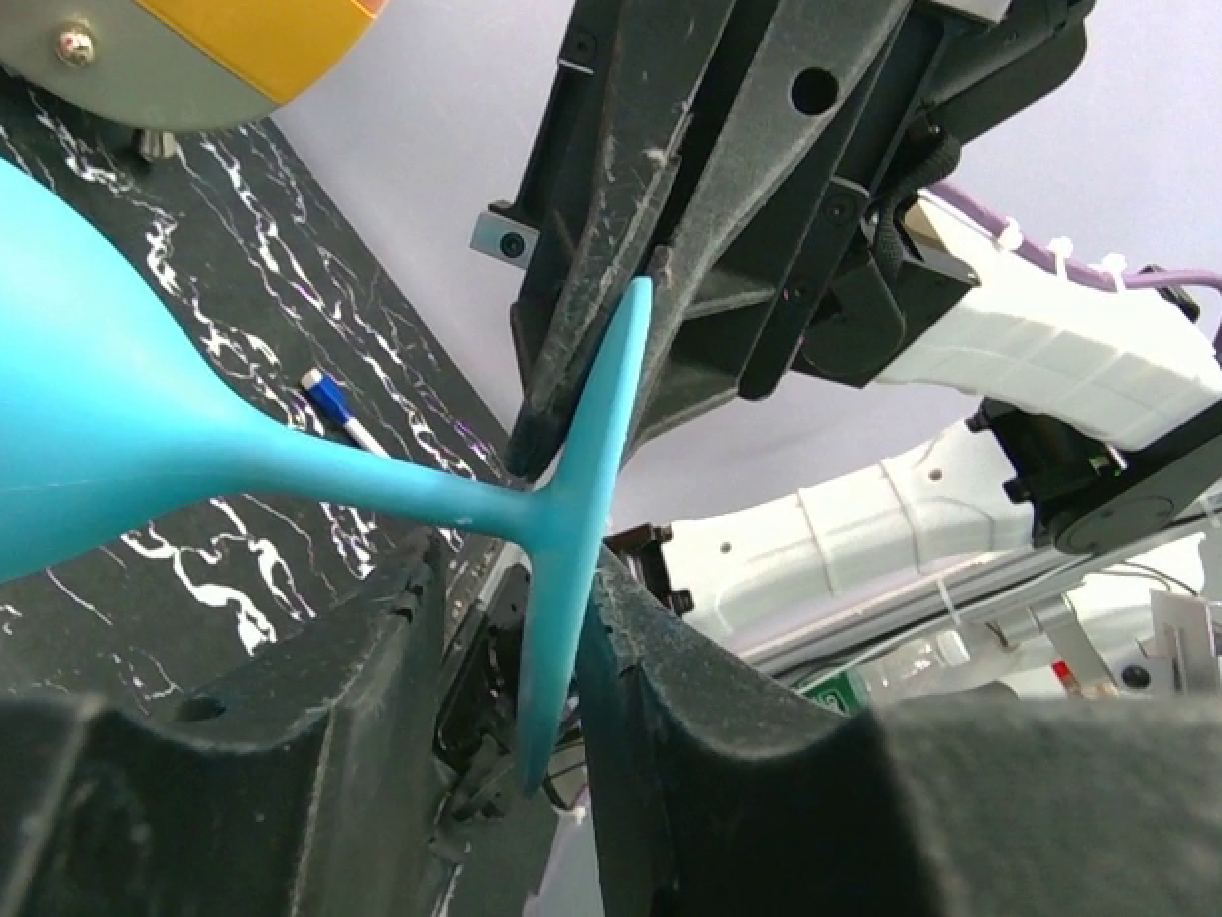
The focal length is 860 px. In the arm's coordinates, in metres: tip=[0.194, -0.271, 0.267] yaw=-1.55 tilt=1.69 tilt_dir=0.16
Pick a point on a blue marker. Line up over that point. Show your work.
Blue marker: at (320, 386)
Spot straight below the gripper: left of the picture
Error right in the picture ≈ 0.092 m
Error up in the picture ≈ 0.354 m
Picture right, in the arm's axes = (cos(yaw), sin(yaw)) = (cos(-1.55), sin(-1.55)) = (0.021, -1.000)
Picture up, in the arm's axes = (-sin(yaw), cos(yaw)) = (1.000, 0.021)
Move = error right × picture right + error up × picture up = 0.092 × (0.021, -1.000) + 0.354 × (1.000, 0.021) = (0.356, -0.085) m
Goal = tip + move = (0.194, -0.271) + (0.356, -0.085) = (0.550, -0.356) m
Length of the move = √(0.356² + (-0.085)²) = 0.366 m
Already lined up (within 0.02 m)? 0.366 ≥ 0.02, so no
